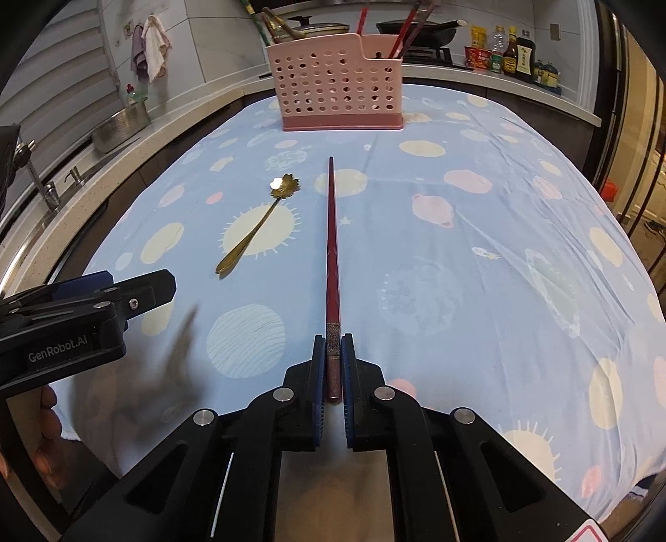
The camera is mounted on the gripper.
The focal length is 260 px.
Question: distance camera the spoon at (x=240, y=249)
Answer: 18.2 cm

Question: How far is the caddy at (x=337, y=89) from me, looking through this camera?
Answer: 27.9 cm

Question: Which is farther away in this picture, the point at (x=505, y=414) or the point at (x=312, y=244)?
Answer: the point at (x=312, y=244)

